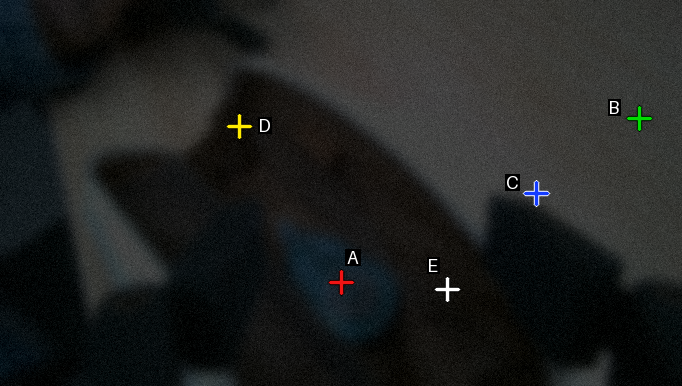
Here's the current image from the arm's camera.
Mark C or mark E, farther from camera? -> Mark C.
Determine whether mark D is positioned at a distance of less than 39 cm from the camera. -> Yes.
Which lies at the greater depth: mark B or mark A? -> Mark B.
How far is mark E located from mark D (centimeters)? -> 15.6 cm.
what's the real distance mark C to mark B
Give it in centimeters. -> 11.6 cm.
